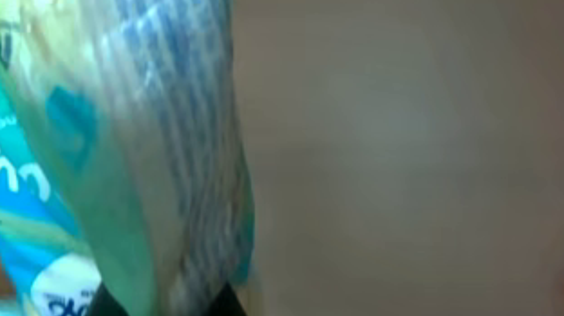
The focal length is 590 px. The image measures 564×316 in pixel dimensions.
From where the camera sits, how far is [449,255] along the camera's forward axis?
37.9 centimetres

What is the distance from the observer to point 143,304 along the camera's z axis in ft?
0.26

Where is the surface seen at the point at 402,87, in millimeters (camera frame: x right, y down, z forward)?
(74, -45, 384)

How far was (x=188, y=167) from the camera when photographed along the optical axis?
81 millimetres

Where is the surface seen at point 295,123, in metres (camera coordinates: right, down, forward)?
(0.007, -0.023, 0.385)

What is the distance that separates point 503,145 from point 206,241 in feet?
1.08

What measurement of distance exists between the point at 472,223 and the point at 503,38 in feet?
0.38

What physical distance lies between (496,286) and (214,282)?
32.3cm

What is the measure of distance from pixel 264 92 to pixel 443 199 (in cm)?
12.7

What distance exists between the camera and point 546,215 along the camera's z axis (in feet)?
1.24

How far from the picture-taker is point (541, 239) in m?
0.38

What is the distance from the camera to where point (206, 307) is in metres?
0.08

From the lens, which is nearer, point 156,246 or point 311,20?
point 156,246

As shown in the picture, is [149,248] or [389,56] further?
[389,56]

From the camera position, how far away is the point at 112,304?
3.19 inches

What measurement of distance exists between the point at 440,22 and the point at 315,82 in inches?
3.41

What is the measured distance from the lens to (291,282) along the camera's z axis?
380 mm

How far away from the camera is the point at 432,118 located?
0.38 meters

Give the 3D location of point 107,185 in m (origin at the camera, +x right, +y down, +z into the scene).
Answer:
(-0.022, 0.003, 0.072)

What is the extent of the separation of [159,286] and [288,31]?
1.070 ft

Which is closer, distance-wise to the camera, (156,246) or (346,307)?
(156,246)
